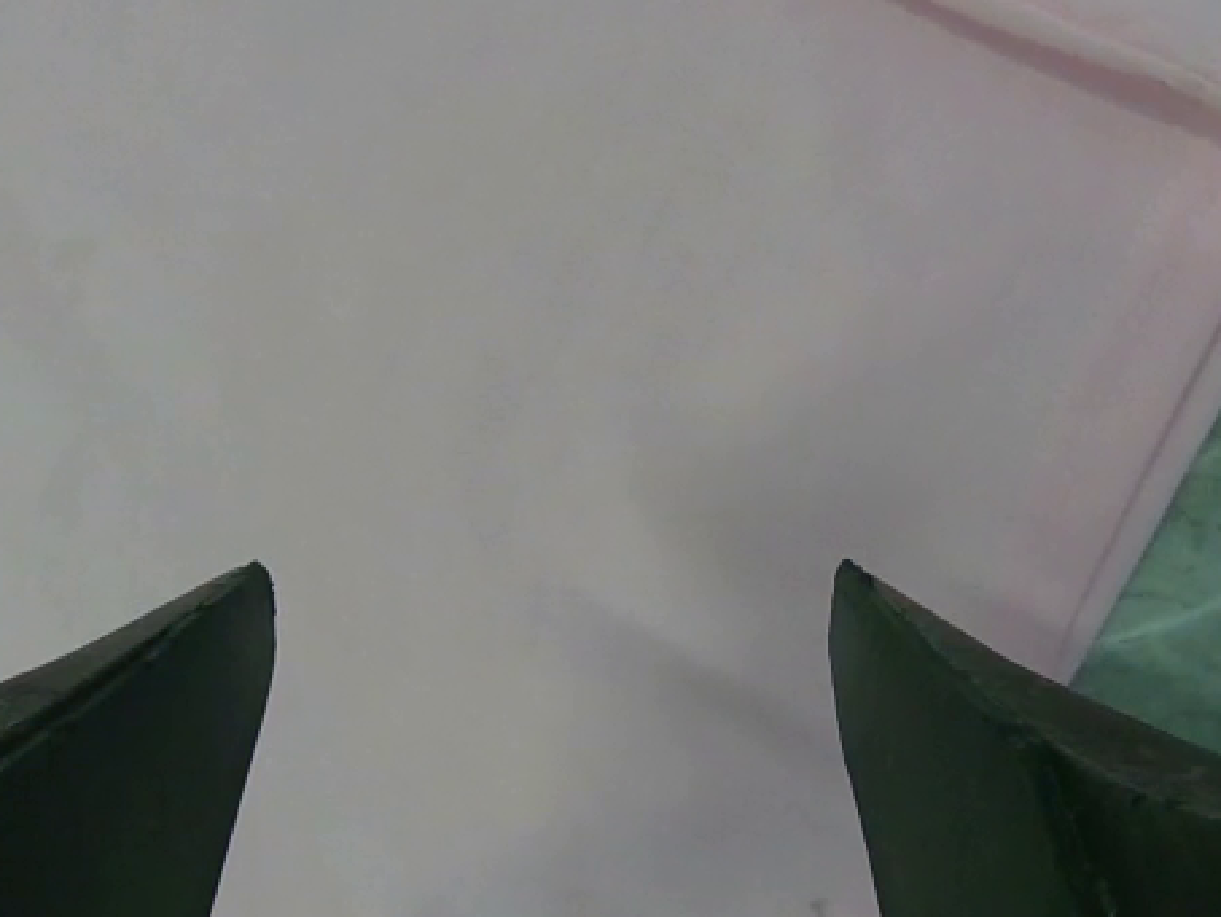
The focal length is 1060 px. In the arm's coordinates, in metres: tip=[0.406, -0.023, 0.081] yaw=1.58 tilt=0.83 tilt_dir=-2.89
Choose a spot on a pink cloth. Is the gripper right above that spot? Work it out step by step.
Pink cloth: pixel (420, 219)
Spot straight below the gripper: (647, 529)
Offset right in the image: about -0.048 m
Offset up in the image: about 0.063 m
Image right, in the arm's axes = (cos(yaw), sin(yaw)) = (cos(1.58), sin(1.58)) = (-0.009, 1.000)
Image up, in the arm's axes = (-sin(yaw), cos(yaw)) = (-1.000, -0.009)
Move = offset right * image right + offset up * image up = -0.048 * (-0.009, 1.000) + 0.063 * (-1.000, -0.009) = (-0.063, -0.049) m
Target = tip + move = (0.406, -0.023) + (-0.063, -0.049) = (0.343, -0.072) m
Distance to move = sqrt((-0.063)^2 + (-0.049)^2) = 0.080 m
Lined up (within 0.02 m)? 0.080 >= 0.02, so no
